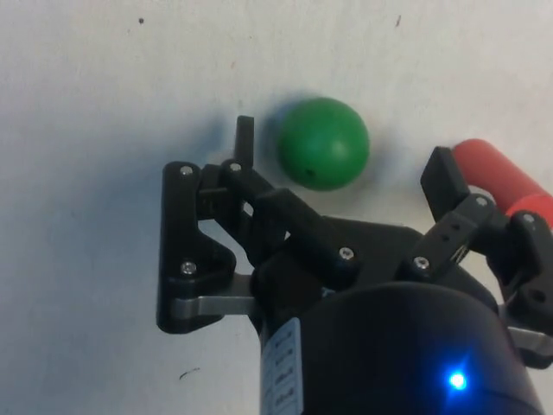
From where the picture was taken, the green ball @ x=322, y=142 is about 22.8 centimetres away.
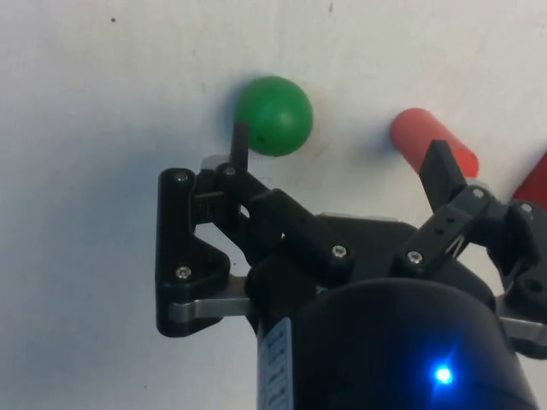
From where the picture was taken, the point at x=66, y=159 is about 30.8 centimetres away.
